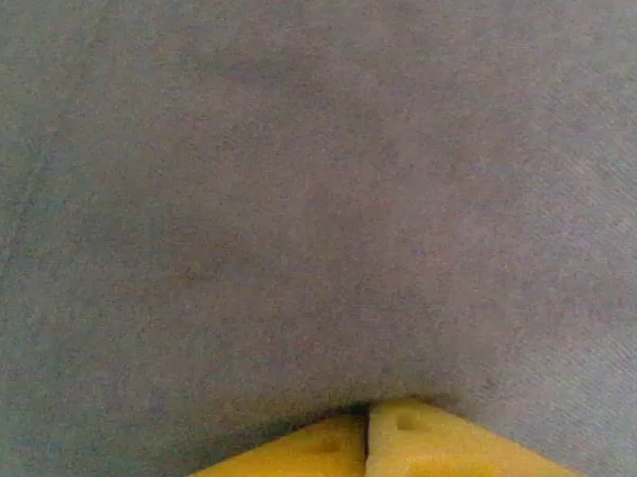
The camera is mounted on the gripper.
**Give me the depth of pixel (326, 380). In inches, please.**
Pixel (326, 380) sits about 3.6 in away.

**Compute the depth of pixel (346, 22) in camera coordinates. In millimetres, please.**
I'd say 74 mm.

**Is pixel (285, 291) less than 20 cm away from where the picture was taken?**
yep

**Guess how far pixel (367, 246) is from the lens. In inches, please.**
Looks like 3.3 in.

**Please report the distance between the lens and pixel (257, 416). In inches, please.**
Maybe 3.6 in.

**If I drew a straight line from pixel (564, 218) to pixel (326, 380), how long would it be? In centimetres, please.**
Close to 4.2 cm.

